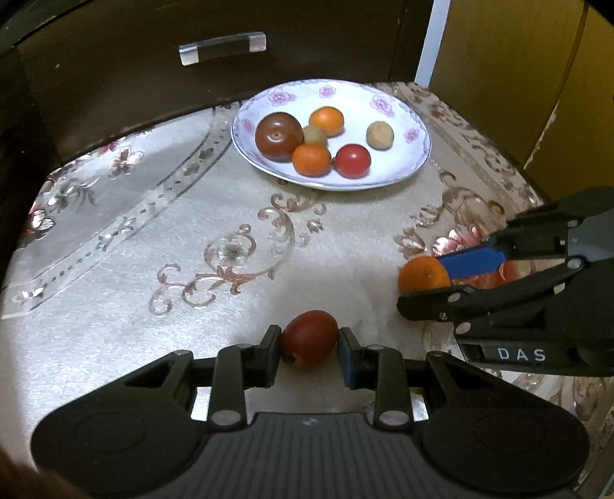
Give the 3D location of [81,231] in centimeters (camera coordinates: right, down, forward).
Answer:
(-20.7, -3.1, 19.9)

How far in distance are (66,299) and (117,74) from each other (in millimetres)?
230

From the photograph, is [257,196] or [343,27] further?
[343,27]

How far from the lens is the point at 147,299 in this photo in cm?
17.5

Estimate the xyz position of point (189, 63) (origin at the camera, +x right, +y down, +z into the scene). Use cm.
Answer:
(-12.1, -20.5, 21.7)

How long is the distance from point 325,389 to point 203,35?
0.335 meters

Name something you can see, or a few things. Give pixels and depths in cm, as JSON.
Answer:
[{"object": "white plate", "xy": [416, 153], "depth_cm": 22.9}, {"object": "shiny beige cloth", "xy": [245, 214], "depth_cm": 21.8}]

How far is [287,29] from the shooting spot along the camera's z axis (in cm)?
23.5

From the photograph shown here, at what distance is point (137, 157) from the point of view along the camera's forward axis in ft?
0.806

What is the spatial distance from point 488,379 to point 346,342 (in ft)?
0.225

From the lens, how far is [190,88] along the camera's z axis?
10.03 inches

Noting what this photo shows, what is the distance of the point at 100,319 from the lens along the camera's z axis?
0.162 metres

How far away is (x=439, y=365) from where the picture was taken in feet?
0.279

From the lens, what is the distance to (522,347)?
7.7 centimetres

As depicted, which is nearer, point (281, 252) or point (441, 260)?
point (441, 260)

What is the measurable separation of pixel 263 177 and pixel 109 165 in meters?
0.177

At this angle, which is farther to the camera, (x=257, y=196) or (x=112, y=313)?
(x=257, y=196)

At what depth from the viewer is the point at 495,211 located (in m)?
0.231
